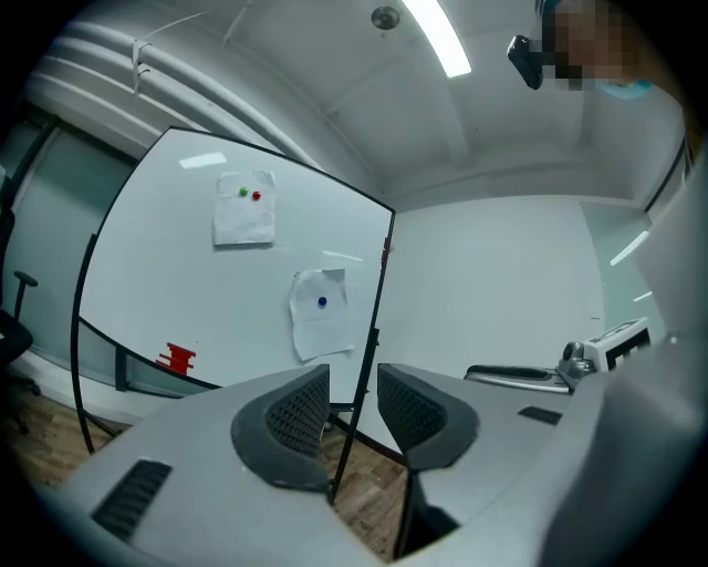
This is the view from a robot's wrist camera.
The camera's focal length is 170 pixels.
pixel column 318, row 157 depth value (m) ... 1.64
pixel column 406, row 208 depth value (m) ... 2.13
pixel column 394, row 389 depth value (m) ... 0.09
pixel column 427, row 209 depth value (m) ... 1.87
pixel column 387, row 164 depth value (m) ... 2.24
pixel column 367, row 424 depth value (m) ... 1.06
measured distance pixel column 256, row 398 to pixel column 318, row 157 (m) ... 2.21
pixel column 256, row 398 depth (from camera) (m) ... 0.06
